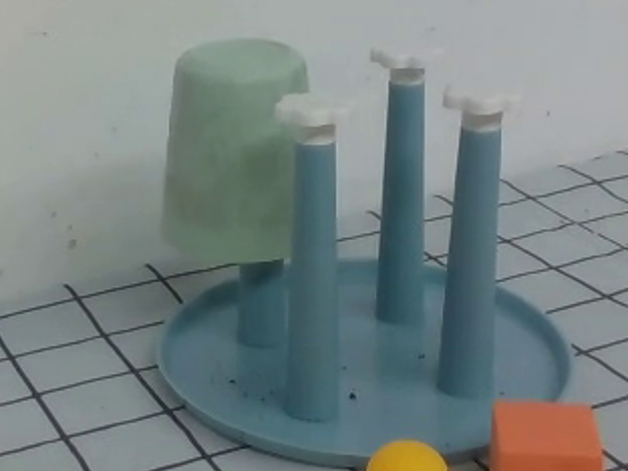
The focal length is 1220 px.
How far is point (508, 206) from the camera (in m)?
0.744
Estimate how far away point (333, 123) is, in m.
0.471
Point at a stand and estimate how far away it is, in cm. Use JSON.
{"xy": [532, 355], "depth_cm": 56.8}
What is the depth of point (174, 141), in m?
0.559
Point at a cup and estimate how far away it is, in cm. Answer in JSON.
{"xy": [230, 170], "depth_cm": 53.9}
